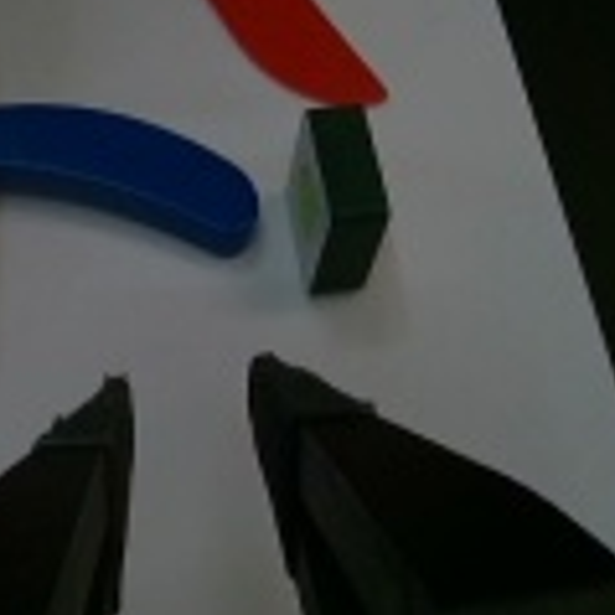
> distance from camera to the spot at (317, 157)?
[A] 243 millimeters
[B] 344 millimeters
A
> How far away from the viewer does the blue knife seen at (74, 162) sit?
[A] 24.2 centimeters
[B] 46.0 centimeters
A
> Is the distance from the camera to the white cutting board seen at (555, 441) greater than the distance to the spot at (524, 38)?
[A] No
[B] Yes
A
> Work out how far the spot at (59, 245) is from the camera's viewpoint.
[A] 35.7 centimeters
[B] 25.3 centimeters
B
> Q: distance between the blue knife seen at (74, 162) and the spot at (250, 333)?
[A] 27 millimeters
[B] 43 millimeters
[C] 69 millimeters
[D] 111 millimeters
C
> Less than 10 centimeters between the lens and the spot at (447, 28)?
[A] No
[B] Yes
A
